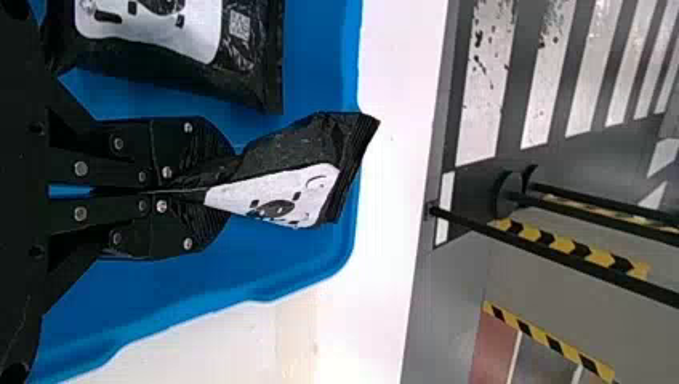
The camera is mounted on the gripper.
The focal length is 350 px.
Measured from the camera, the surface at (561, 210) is 2.00 meters away.
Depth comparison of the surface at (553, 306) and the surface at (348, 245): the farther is the surface at (553, 306).
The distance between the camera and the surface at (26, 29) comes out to 0.09 meters.
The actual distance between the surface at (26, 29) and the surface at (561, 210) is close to 2.36 meters.
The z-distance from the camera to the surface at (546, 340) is 2.17 meters.
